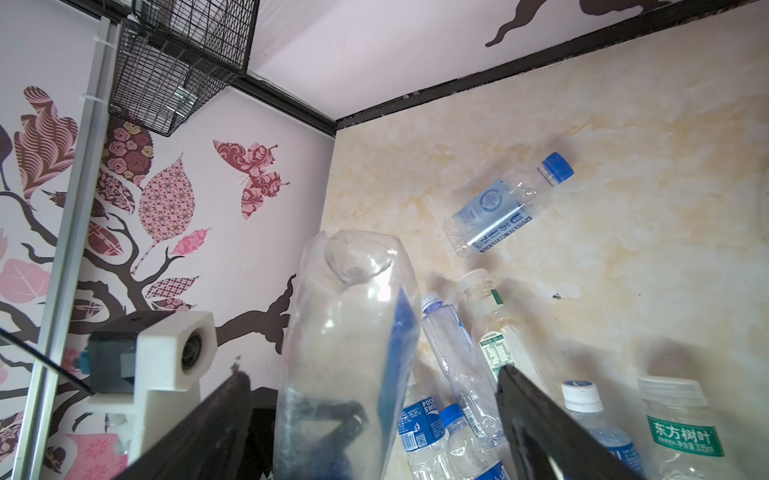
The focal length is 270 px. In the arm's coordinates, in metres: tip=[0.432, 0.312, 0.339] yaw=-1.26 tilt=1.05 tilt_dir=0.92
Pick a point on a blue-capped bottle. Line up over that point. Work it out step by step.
Blue-capped bottle: at (495, 212)
Spot straight below the gripper: (568, 339)
Gap right in the picture ≈ -0.037 m
Gap up in the picture ≈ 0.140 m
Picture right, in the arm's axes = (cos(yaw), sin(yaw)) = (cos(-1.26), sin(-1.26)) = (0.306, -0.952)
Picture up, in the arm's axes = (-sin(yaw), cos(yaw)) = (0.952, 0.306)
Move = gap right · picture right + gap up · picture up = -0.037 · (0.306, -0.952) + 0.140 · (0.952, 0.306) = (0.122, 0.078) m
New position = tip + move = (0.432, 0.312) + (0.122, 0.078) = (0.554, 0.390) m
Length of the move = √(0.122² + 0.078²) = 0.145 m
Lined up before moving (within 0.02 m)? 0.145 ≥ 0.02, so no
